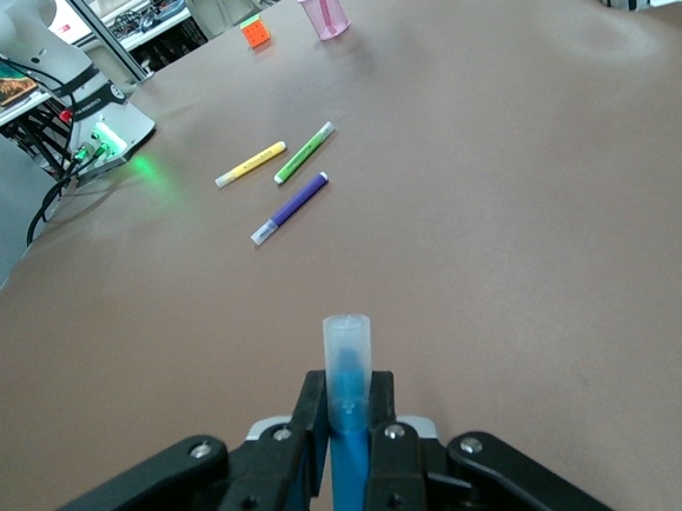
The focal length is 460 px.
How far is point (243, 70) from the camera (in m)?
1.185
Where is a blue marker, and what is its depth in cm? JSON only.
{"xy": [346, 331], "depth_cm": 14.7}
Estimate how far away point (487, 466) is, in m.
0.100
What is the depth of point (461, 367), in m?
0.356
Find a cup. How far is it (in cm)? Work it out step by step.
Pixel: (320, 4)
Edge pixels: (310, 19), (338, 2)
Size in the image = sqrt((338 - 310)^2 + (19 - 2)^2) = 33 px
Physical size: about 7.5 cm
Distance = focal length * physical size / size in the image = 460 * 7.5 / 33 = 104.5 cm
